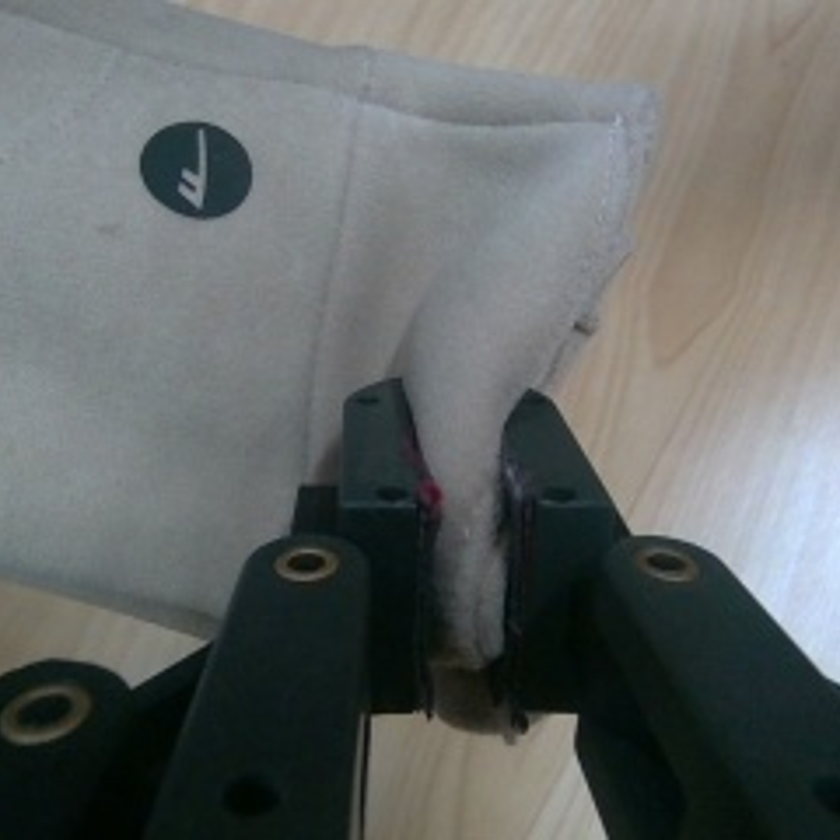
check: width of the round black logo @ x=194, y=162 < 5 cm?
yes
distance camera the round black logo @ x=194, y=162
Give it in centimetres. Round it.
15 cm
